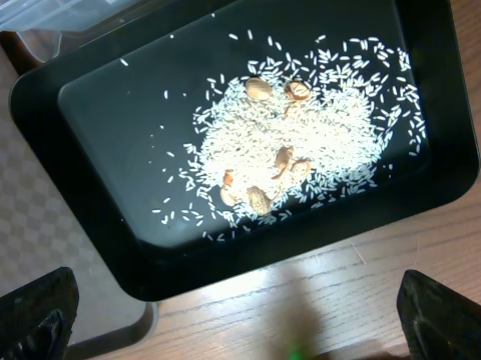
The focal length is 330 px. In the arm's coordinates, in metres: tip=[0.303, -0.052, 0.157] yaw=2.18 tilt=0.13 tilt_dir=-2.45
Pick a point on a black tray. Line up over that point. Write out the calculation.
Black tray: pixel (88, 104)
Going straight down, the gripper lands at: (236, 161)
Error right in the image: about -0.111 m
Error up in the image: about 0.042 m
Image right, in the arm's axes = (cos(yaw), sin(yaw)) = (cos(2.18), sin(2.18)) = (-0.572, 0.820)
Image up, in the arm's axes = (-sin(yaw), cos(yaw)) = (-0.820, -0.572)
Move = error right * image right + error up * image up = -0.111 * (-0.572, 0.820) + 0.042 * (-0.820, -0.572) = (0.029, -0.115) m
Goal = tip + move = (0.303, -0.052) + (0.029, -0.115) = (0.332, -0.167) m
Length of the move = sqrt(0.029^2 + (-0.115)^2) = 0.119 m
Lined up before the move (within 0.02 m)? 0.119 >= 0.02, so no
